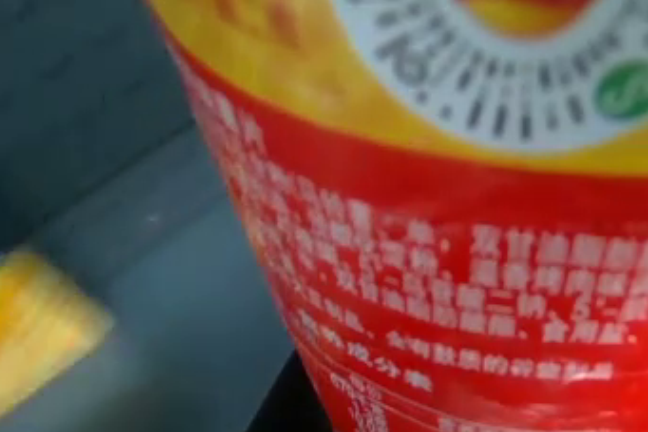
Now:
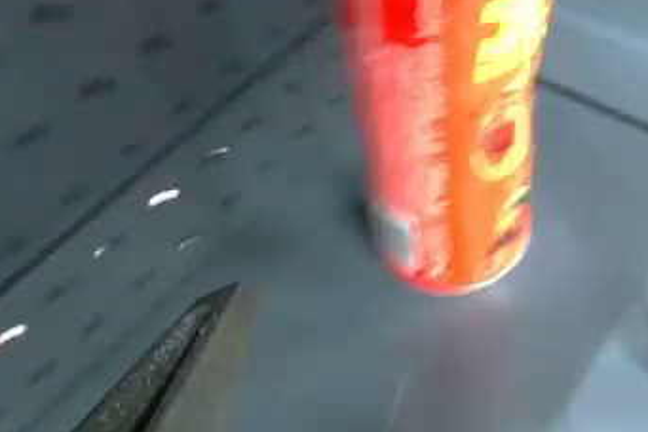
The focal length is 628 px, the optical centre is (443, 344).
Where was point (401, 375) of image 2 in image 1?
hidden
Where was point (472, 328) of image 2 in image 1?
hidden
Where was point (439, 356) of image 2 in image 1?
hidden
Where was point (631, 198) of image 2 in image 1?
hidden
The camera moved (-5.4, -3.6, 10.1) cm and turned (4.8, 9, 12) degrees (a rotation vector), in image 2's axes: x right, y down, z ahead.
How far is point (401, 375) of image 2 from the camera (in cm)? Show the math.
Same point in image 1: hidden, so can't triangulate
Depth by eye ≈ 22.8 cm
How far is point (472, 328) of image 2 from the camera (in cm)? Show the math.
Same point in image 1: hidden, so can't triangulate
Depth by eye ≈ 23.7 cm
